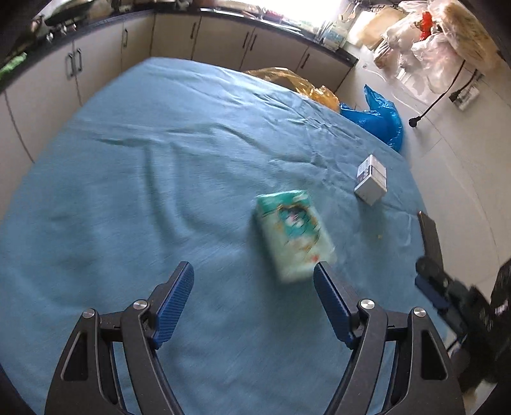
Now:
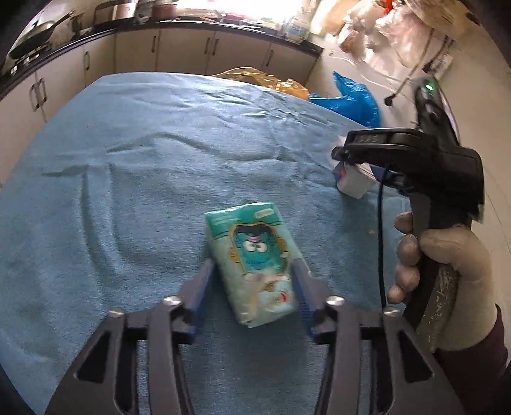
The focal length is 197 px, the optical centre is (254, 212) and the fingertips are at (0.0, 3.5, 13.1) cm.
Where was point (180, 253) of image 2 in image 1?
[235, 226]
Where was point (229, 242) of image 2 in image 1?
[275, 218]
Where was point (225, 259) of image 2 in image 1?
[272, 230]
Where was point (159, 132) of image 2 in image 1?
[216, 123]
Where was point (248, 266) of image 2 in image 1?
[289, 236]
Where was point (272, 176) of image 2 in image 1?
[308, 177]
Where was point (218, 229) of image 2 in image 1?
[267, 207]
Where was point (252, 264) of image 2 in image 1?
[292, 235]
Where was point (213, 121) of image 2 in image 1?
[261, 121]
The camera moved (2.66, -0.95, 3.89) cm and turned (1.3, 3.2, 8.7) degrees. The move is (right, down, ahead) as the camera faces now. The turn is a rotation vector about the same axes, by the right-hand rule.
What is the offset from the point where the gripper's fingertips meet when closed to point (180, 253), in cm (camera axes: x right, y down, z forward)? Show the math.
In image 1: (235, 226)
Lens distortion: too large to triangulate
Estimated depth ≈ 12.3 cm
Right of the camera ≈ -4.9 cm
Down from the camera ≈ 2.8 cm
From the fingertips = (right, down, depth) - fingertips = (-4.9, 2.8, 12.3) - (0.0, 3.5, 13.1) = (-4.9, -0.7, -0.8) cm
Would the fingertips close on that exact spot? maybe
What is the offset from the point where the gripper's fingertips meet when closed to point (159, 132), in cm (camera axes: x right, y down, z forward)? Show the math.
In image 1: (216, 123)
Lens distortion: too large to triangulate
Estimated depth ≈ 18.1 cm
Right of the camera ≈ -10.2 cm
Down from the camera ≈ -8.6 cm
From the fingertips = (right, down, depth) - fingertips = (-10.2, -8.6, 18.1) - (0.0, 3.5, 13.1) = (-10.2, -12.1, 5.0) cm
Would the fingertips close on that exact spot? no
